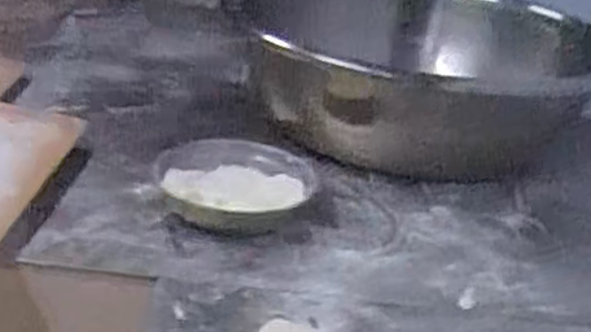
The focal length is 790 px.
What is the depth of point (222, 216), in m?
1.093
